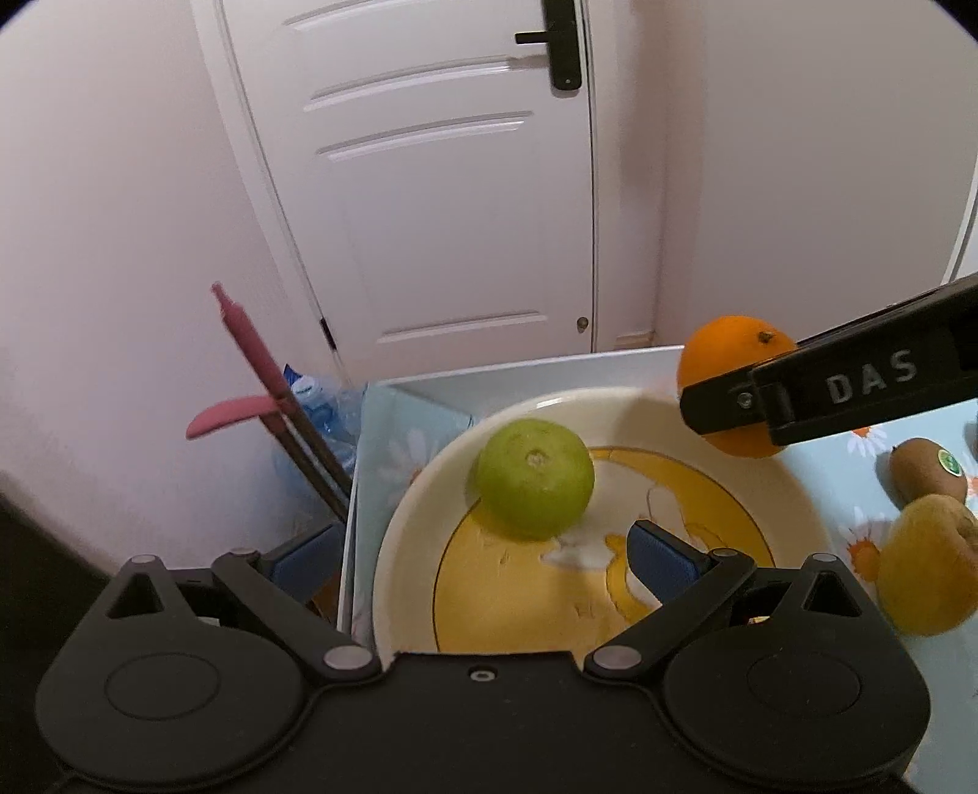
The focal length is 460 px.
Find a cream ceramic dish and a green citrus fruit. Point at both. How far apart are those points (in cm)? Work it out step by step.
Cream ceramic dish: at (453, 588), depth ≈ 20.0 cm
Green citrus fruit: at (535, 469), depth ≈ 18.8 cm
Offset across the image ≈ 6.7 cm
Depth offset = 20.0 - 18.8 = 1.2 cm
Straight-line distance = sqrt(offset across the image^2 + depth offset^2) = sqrt(6.7^2 + 1.2^2) = 6.8 cm
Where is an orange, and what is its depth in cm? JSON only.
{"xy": [725, 346], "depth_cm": 14.9}
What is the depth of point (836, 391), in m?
0.07
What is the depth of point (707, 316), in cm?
94.2
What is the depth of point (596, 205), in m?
1.02
